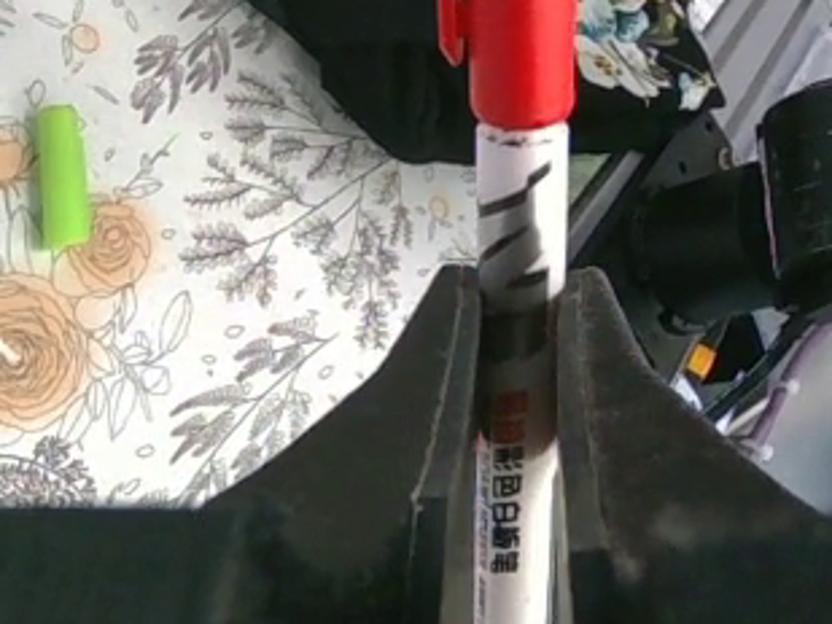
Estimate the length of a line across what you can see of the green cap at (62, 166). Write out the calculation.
Physical span: about 4.1 cm
Endpoints: (60, 105), (66, 248)
Span in pixels = sqrt((66 - 60)^2 + (248 - 105)^2) = 143 px
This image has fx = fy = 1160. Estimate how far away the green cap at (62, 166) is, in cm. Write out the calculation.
Distance = focal length * physical span / span in pixels = 1160 * 4.1 / 143 = 33.3 cm
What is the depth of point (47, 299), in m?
0.320
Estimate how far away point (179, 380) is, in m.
0.343
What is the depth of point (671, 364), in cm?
51.1
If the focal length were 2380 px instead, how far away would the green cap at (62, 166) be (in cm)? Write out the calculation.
Distance = focal length * physical span / span in pixels = 2380 * 4.1 / 143 = 68.2 cm
